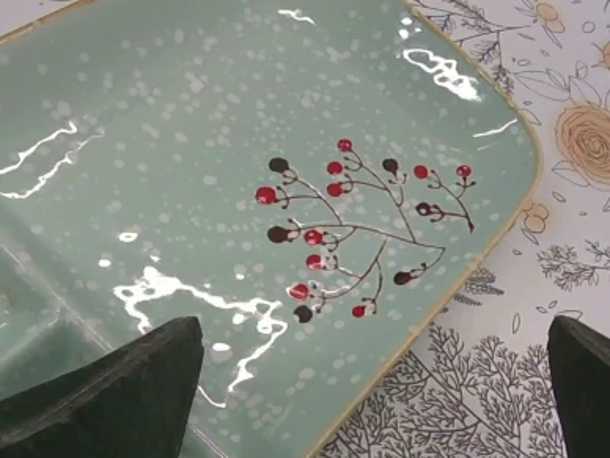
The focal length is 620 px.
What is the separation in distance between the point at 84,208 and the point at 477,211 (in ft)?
0.381

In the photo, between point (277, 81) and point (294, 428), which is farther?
point (277, 81)

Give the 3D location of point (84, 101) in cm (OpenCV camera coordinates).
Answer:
(-6.3, -3.7, 18.9)

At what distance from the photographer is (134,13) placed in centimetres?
19.5

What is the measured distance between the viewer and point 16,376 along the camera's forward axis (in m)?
0.151

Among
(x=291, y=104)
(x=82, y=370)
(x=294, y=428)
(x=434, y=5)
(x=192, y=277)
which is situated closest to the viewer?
(x=82, y=370)

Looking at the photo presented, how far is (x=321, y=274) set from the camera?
18.0 centimetres

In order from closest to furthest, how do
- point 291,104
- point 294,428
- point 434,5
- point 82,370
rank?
point 82,370, point 294,428, point 291,104, point 434,5

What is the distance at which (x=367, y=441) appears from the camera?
6.71 inches

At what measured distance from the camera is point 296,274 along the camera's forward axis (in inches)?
7.05

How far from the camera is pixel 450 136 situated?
0.210 meters

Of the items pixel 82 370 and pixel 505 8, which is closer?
pixel 82 370

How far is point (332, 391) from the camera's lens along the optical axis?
158 mm

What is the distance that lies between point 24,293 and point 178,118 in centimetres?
6.9

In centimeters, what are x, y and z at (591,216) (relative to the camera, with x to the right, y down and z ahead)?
(10.9, -0.5, 22.4)

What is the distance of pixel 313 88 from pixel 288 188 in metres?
0.041

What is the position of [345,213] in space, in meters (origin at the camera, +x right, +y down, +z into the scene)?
(0.013, -0.005, 0.192)

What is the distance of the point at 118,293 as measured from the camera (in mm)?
167

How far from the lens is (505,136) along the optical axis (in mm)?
203

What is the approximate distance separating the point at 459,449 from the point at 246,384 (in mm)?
66

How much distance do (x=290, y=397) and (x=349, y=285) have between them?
0.123ft

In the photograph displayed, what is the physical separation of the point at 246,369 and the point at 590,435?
0.282ft

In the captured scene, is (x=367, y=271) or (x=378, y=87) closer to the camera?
(x=367, y=271)
